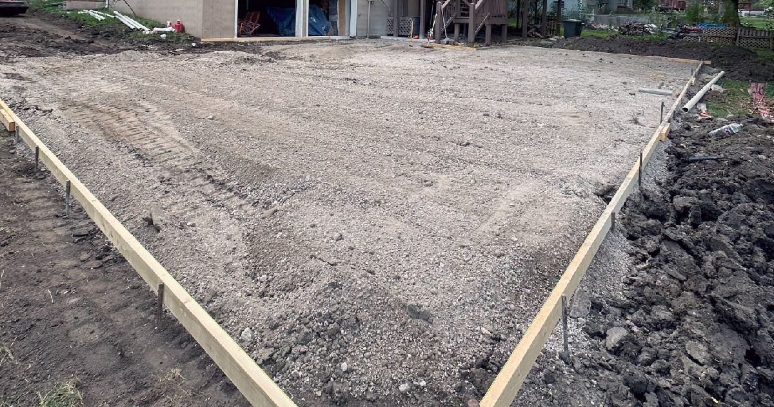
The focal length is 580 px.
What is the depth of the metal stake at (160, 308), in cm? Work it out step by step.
Edges: (161, 283), (158, 329)
Real size ≈ 33.4 cm
Size in the image = sqrt((161 - 158)^2 + (329 - 283)^2) = 46 px
Distance = focal length * real size / size in the image = 580 * 33.4 / 46 = 421.1 cm
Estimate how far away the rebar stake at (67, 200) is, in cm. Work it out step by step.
Edges: (68, 179), (67, 215)
Real size ≈ 37.5 cm
Size in the image = sqrt((68 - 67)^2 + (215 - 179)^2) = 36 px
Distance = focal length * real size / size in the image = 580 * 37.5 / 36 = 604.2 cm
